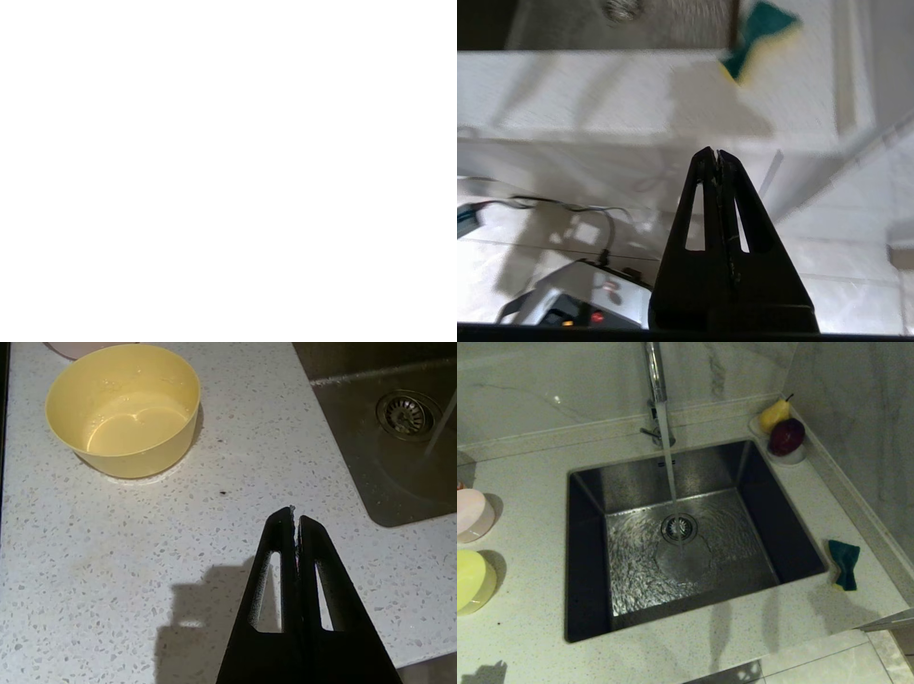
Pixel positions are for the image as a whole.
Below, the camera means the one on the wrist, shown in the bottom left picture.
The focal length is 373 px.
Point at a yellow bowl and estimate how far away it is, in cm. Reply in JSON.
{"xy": [124, 408], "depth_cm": 35.8}
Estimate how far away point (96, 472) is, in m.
0.324
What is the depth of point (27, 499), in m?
0.305
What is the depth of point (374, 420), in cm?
66.9
